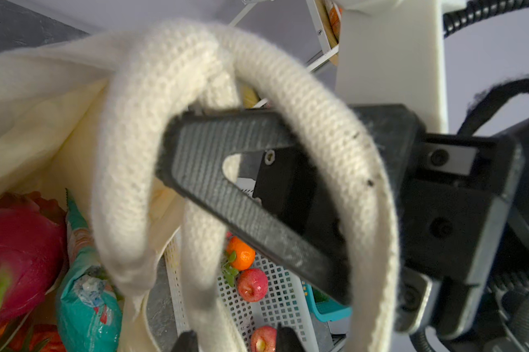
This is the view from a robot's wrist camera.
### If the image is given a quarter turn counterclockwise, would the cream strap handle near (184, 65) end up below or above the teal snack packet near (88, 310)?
above

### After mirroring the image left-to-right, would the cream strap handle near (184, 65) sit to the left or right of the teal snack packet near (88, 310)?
left

